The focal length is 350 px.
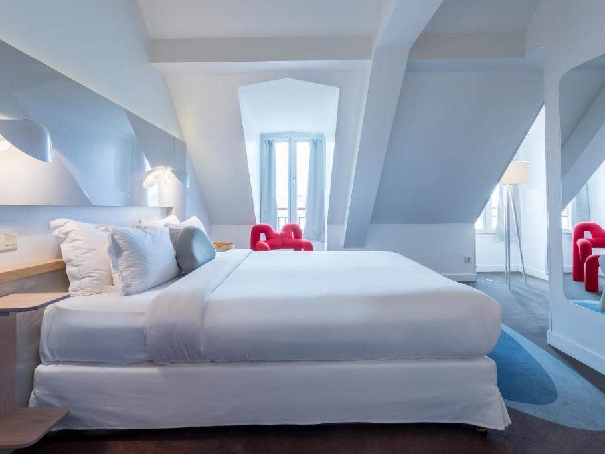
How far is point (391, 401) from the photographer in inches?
64.8

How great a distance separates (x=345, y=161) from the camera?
4.46m

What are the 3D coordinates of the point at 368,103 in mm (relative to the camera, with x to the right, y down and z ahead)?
(631, -1190, 3425)

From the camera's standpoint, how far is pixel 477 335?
1.64 meters

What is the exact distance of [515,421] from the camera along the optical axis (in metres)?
1.77

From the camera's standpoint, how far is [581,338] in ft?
8.02

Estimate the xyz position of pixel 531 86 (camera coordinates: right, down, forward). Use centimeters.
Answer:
(229, -140, 359)

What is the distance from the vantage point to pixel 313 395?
163 cm

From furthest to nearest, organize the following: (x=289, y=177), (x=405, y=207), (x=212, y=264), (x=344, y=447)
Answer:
(x=289, y=177) > (x=405, y=207) > (x=212, y=264) > (x=344, y=447)

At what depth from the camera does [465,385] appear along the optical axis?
1638 millimetres

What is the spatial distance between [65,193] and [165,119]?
1.77 meters

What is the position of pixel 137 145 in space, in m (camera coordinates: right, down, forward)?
(-1.30, -0.64, 2.77)

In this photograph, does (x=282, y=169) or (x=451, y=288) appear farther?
(x=282, y=169)

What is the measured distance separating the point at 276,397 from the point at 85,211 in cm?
166

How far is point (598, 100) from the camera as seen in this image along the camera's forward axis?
226cm

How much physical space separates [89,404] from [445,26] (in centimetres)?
372

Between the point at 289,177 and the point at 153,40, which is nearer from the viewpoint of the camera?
the point at 153,40

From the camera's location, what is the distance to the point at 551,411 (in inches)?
73.3

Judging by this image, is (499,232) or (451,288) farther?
(499,232)

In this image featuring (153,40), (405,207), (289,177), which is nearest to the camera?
(153,40)

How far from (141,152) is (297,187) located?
11.3 feet

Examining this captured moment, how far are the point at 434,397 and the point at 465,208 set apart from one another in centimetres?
387

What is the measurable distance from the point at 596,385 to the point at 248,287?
2128mm
